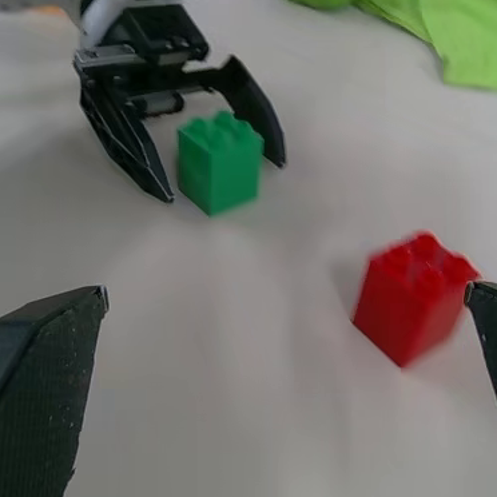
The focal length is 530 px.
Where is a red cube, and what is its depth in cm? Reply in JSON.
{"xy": [413, 287], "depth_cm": 19.1}
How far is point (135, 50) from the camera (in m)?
0.293
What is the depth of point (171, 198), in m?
0.277
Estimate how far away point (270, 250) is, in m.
0.261
